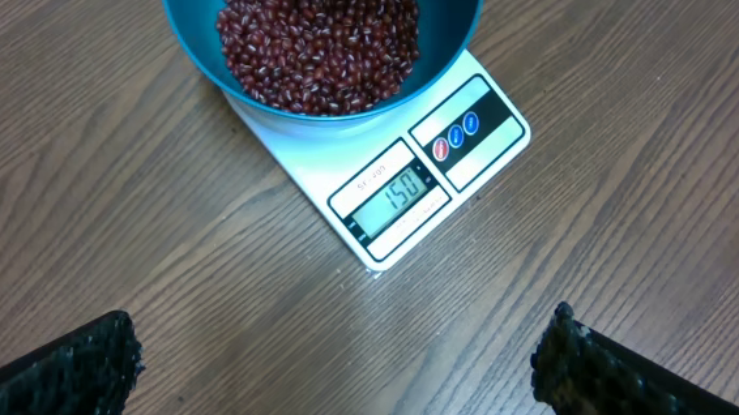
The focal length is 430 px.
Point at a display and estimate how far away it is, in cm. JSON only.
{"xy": [398, 196], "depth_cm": 28.5}
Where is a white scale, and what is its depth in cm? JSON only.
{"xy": [387, 172], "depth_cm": 28.5}
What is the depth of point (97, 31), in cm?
31.2
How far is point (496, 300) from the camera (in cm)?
29.5
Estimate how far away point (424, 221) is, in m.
0.286
